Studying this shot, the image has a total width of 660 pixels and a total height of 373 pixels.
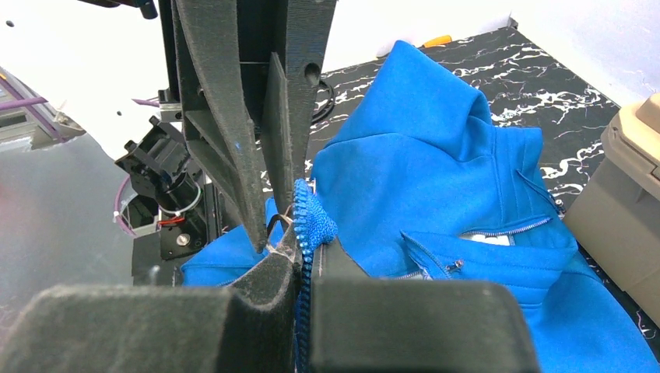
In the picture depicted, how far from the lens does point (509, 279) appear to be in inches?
14.29

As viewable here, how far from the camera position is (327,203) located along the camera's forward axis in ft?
1.522

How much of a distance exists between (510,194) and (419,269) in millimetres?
162

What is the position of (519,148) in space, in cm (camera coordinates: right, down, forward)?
(25.6, -5.7, 45.4)

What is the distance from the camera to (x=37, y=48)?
34.7 cm

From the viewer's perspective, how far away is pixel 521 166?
44.6 centimetres

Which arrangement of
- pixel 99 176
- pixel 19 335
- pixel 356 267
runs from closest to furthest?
pixel 19 335 → pixel 356 267 → pixel 99 176

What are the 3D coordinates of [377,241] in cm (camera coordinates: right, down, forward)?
(5.5, 6.1, 40.2)

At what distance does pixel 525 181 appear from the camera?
0.439 metres

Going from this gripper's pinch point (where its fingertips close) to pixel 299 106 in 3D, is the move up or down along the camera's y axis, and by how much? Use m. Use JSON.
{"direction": "up", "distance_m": 0.055}

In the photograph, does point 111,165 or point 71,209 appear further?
point 111,165

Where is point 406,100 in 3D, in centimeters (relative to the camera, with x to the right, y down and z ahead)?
(11.0, -12.9, 48.6)

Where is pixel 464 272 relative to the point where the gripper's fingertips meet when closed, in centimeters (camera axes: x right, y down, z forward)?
(15.5, 7.3, 22.0)

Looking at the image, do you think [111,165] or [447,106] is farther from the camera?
[111,165]

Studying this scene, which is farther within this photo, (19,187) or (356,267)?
(19,187)

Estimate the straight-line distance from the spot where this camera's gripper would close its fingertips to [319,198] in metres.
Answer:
0.337

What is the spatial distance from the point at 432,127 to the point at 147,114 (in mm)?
375

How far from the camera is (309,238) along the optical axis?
0.107m

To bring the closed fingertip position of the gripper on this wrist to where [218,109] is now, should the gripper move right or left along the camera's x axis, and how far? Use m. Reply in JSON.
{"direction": "left", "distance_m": 0.038}

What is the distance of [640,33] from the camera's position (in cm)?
54.9

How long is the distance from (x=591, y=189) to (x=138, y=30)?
0.762m

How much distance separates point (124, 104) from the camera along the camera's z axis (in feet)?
1.327

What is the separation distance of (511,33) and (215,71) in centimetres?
82.5

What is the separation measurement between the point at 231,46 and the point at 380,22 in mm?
700

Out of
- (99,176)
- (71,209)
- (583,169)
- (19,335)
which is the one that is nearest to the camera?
(19,335)

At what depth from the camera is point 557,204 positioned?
453 mm

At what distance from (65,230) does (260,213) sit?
549 mm
